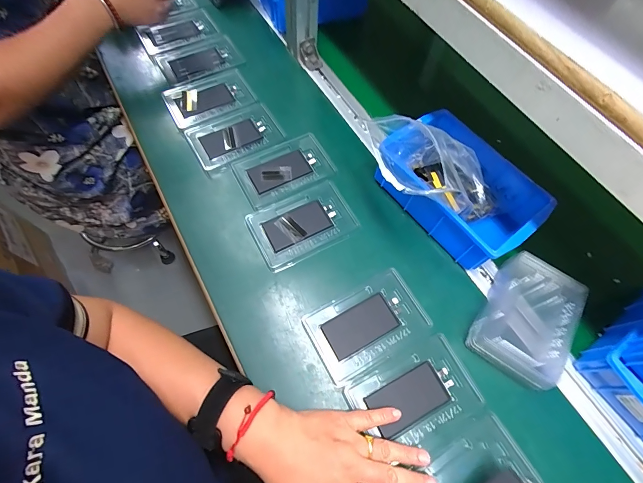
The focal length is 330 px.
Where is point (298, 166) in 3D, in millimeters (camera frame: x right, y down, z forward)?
(-33, -106, 464)

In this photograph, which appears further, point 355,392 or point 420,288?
point 420,288

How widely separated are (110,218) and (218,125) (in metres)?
0.503

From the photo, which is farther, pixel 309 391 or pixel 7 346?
pixel 309 391

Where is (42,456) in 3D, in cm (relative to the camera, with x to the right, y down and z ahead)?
(-15.1, 11.6, 17.7)

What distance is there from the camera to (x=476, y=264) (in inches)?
15.63

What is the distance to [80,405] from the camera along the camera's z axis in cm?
20.8

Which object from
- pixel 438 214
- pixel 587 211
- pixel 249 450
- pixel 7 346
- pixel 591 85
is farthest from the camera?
pixel 587 211

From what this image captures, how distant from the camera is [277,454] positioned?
29.0 centimetres

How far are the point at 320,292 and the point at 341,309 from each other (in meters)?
0.033

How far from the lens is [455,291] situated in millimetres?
406

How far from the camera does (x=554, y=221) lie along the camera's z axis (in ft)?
1.560

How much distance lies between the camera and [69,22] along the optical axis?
1.416 feet

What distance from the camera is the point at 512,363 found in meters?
0.352

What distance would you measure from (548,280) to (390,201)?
21.0 cm

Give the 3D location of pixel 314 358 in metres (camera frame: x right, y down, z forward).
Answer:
(-0.007, 0.131, 0.366)

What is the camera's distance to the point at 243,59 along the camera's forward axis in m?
0.545

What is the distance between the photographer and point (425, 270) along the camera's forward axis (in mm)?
417

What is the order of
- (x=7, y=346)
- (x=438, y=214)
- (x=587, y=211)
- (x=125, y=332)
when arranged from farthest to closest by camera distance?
1. (x=587, y=211)
2. (x=438, y=214)
3. (x=125, y=332)
4. (x=7, y=346)

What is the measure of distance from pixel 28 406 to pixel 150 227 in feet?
2.528

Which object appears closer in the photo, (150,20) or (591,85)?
(591,85)

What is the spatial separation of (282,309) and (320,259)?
7.7 centimetres

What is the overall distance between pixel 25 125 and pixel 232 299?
1.580 ft
